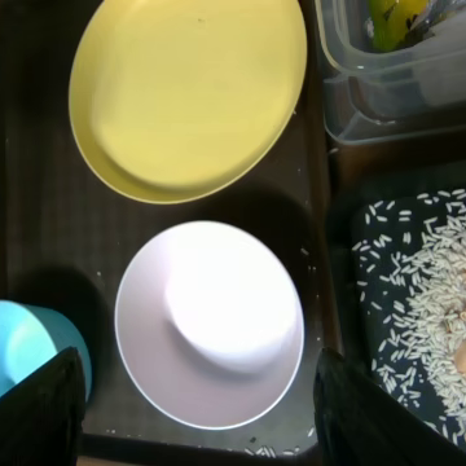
**Question:** how far sideways is the light blue bowl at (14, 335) from the tool tip
A rough figure will do. Don't use digits.
**Answer:** sixteen centimetres left

**Question:** Give the lateral move that would center the gripper on the brown tray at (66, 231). A rough figure will do. Don't use digits.
**Answer:** eleven centimetres left

**Question:** how far from the round yellow plate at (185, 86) are the gripper tips right now
A rough figure will do. Don't use digits.
**Answer:** twenty-six centimetres

**Question:** Tell me the along-axis distance from the gripper's tips to the light blue bowl. A rough figure will do. Don't use digits.
**Answer:** twenty-two centimetres

